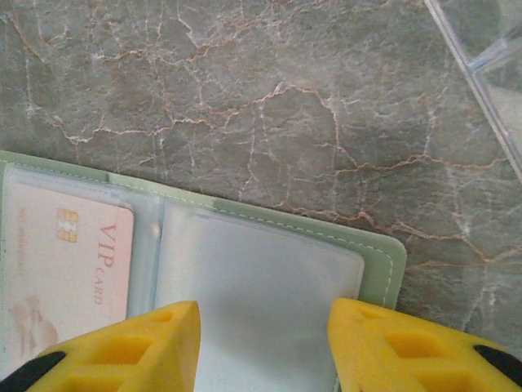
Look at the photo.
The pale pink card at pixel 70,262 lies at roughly twelve centimetres from the camera.
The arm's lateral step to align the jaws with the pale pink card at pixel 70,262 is eight centimetres to the left.
